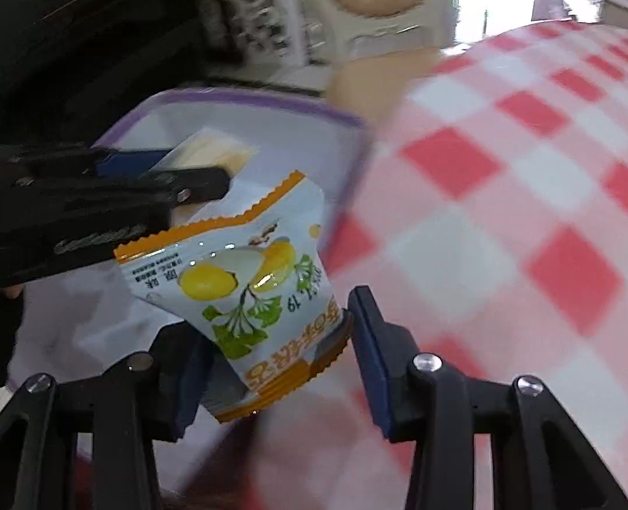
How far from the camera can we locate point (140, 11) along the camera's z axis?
1.22 meters

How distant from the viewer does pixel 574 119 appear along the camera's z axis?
228mm

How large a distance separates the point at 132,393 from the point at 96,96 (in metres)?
1.38

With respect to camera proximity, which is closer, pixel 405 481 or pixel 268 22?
pixel 405 481

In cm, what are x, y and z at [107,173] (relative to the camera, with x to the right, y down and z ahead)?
(-10.8, -4.0, 16.2)

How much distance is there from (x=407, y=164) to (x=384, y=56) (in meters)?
0.79

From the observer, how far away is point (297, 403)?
0.469 feet

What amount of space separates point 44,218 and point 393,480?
0.505 feet

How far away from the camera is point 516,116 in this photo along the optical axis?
0.23 meters

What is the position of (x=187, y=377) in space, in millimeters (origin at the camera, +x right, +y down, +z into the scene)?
(-31, 31, 82)

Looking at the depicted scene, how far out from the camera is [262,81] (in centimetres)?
168.6

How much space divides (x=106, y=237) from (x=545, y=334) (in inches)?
7.42

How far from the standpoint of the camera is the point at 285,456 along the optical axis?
131mm

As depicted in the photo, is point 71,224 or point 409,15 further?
point 409,15

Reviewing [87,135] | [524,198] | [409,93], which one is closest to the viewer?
[524,198]

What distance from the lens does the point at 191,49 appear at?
4.650 feet

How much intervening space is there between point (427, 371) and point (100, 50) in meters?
1.68

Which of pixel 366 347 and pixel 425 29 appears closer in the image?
pixel 366 347

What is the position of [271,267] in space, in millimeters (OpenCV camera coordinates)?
(-11, 3, 92)

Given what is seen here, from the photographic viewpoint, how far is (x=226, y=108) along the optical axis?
0.32 metres

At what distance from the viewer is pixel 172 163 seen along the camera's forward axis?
18.3 centimetres

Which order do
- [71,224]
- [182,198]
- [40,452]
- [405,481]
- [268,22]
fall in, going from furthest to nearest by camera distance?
[268,22], [182,198], [405,481], [71,224], [40,452]

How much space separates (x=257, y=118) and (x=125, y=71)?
116.3 centimetres
